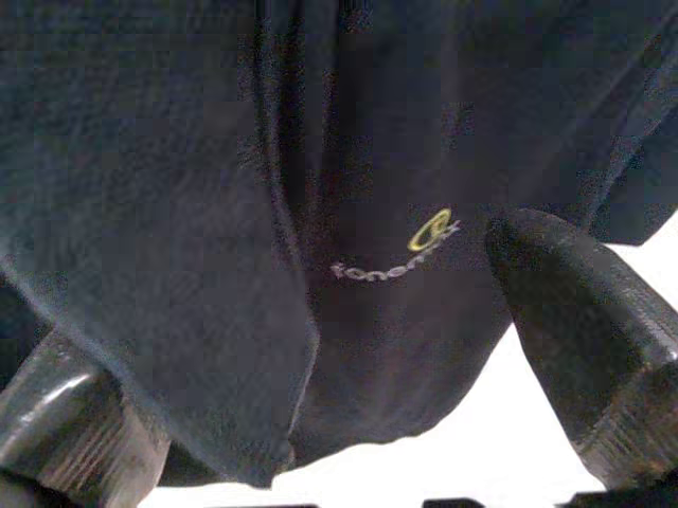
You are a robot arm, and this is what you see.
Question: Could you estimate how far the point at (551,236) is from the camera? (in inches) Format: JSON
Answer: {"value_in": 3.1}

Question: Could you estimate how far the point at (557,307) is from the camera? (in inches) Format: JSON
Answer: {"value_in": 3.0}

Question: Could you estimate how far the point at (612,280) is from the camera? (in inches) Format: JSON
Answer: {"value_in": 2.6}

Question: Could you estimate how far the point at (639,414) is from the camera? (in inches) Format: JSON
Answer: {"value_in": 2.4}

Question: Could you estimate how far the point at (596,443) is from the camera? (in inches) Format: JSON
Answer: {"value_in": 2.7}

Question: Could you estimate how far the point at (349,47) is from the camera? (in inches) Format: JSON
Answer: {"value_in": 3.5}

